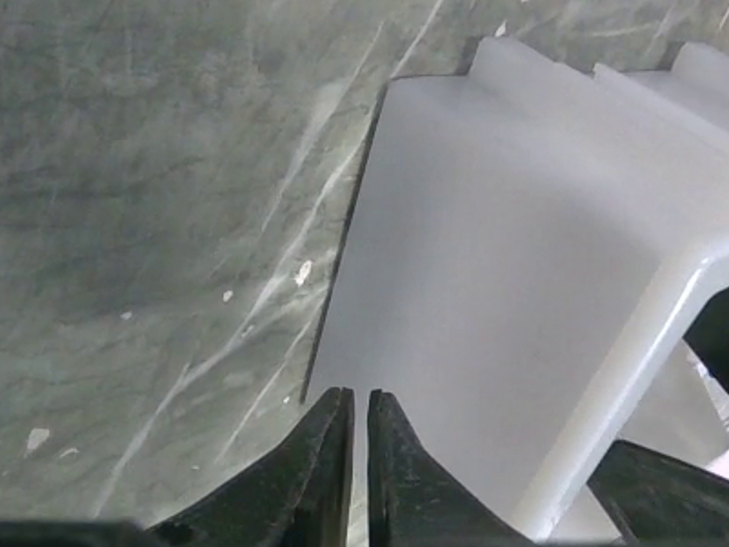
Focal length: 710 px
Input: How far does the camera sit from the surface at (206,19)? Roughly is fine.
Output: about 12 centimeters
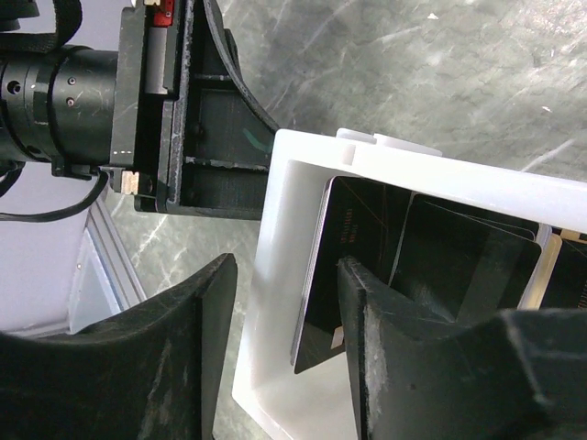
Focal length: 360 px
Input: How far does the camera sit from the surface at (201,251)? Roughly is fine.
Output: about 32 centimeters
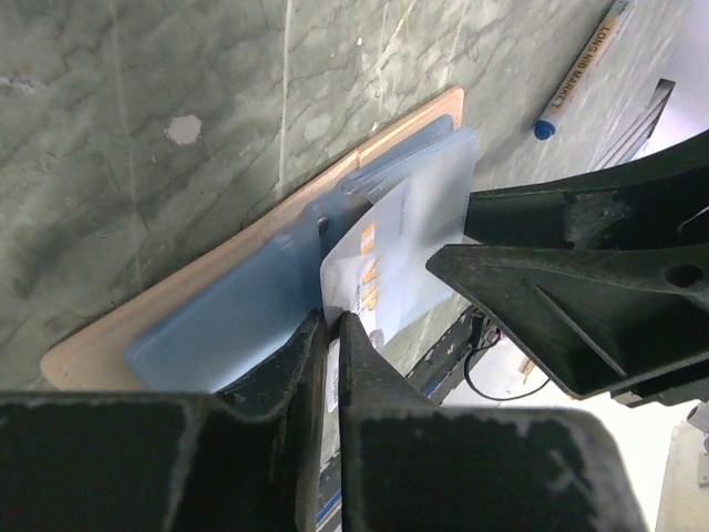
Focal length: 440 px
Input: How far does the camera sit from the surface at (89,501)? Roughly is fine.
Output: about 3 centimeters
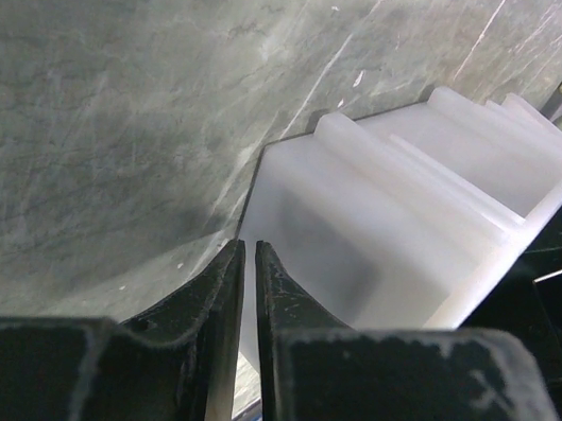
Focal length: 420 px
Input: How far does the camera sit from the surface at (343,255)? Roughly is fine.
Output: about 14 centimeters
